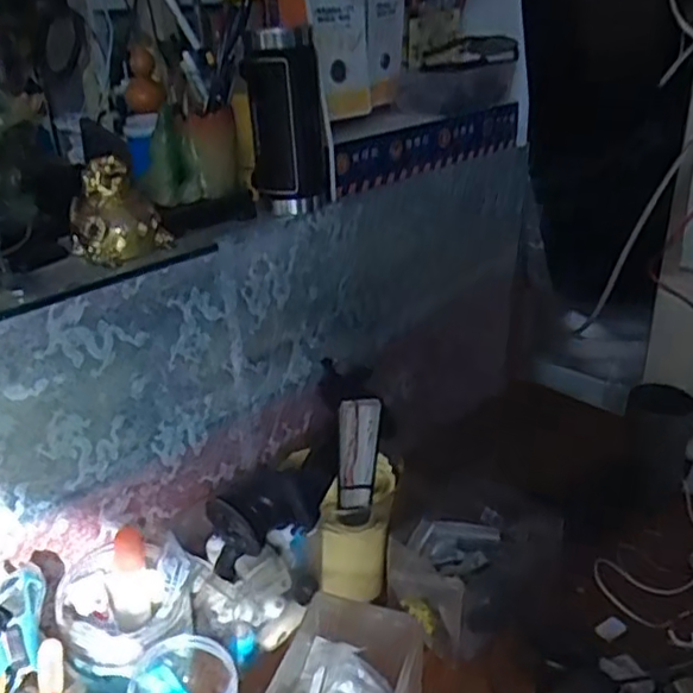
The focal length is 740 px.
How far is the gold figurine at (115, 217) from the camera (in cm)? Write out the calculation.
Opposite edges: (112, 155), (112, 267)
Real size across the view ≈ 9.0 cm
Size in pixels = 267 - 155 = 112 px
Depth = focal length * real size / size in pixels = 740 * 9.0 / 112 = 59.5 cm
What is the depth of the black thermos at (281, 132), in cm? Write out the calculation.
Opposite edges: (272, 28), (297, 214)
Real size across the view ≈ 16.6 cm
Size in pixels = sqrt((297 - 272)^2 + (214 - 28)^2) = 188 px
Depth = focal length * real size / size in pixels = 740 * 16.6 / 188 = 65.3 cm
